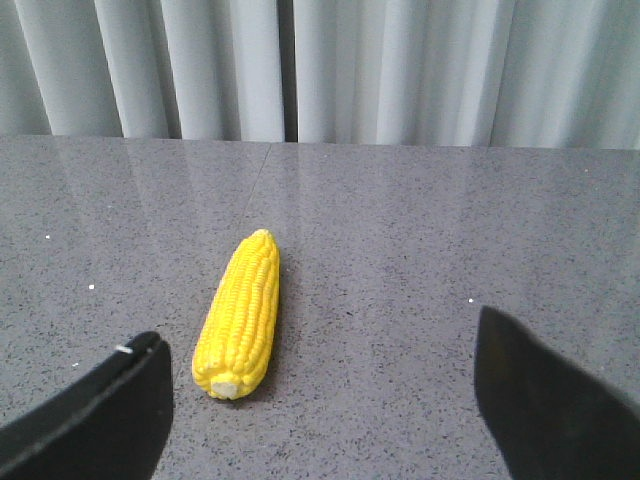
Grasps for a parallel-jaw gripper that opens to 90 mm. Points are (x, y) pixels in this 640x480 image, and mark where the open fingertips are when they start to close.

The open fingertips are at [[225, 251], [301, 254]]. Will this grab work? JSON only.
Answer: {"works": false, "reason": "off_balance"}

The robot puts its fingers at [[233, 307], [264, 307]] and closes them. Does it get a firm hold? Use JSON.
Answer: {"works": false, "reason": "too_narrow"}

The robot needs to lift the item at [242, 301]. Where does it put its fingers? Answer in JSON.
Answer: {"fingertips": [[207, 306], [290, 308]]}

